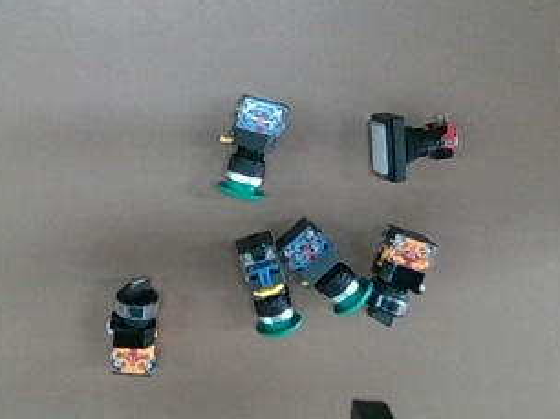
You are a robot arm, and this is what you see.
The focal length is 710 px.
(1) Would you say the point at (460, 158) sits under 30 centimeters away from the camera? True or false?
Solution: False
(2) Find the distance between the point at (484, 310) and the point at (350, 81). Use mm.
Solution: Approximately 229 millimeters
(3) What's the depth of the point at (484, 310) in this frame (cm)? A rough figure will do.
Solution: Approximately 63 centimeters
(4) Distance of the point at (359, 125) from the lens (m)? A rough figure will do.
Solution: Approximately 0.57 meters
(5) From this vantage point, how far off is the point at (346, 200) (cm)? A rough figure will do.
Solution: Approximately 59 centimeters
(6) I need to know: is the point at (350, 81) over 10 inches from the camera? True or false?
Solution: True
